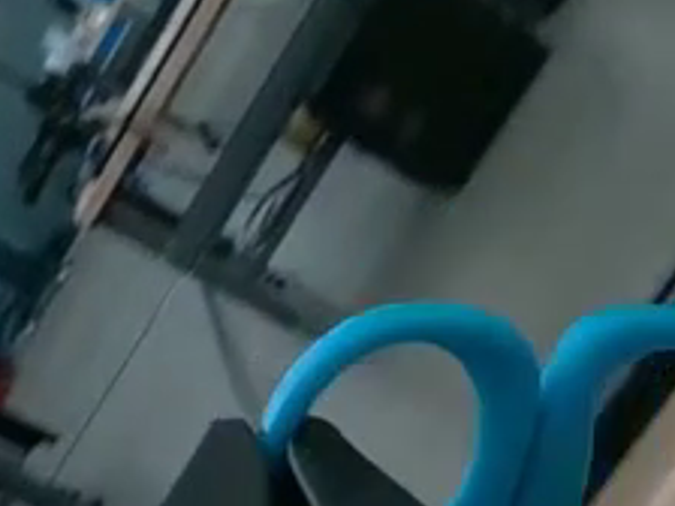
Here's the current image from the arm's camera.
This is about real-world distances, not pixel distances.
The spot at (423, 46) and the spot at (233, 489) sit about 260cm from each other.
The camera is separated from the spot at (233, 489) by 8cm.
The camera is separated from the spot at (10, 468) by 342cm.
Taking depth into account, the spot at (420, 46) and the spot at (61, 323) are 214cm apart.
As the crow flies, the spot at (296, 37) to the spot at (10, 468) is 192cm.
Between the spot at (420, 46) and the spot at (82, 462), the one lying at greater depth is the spot at (82, 462).
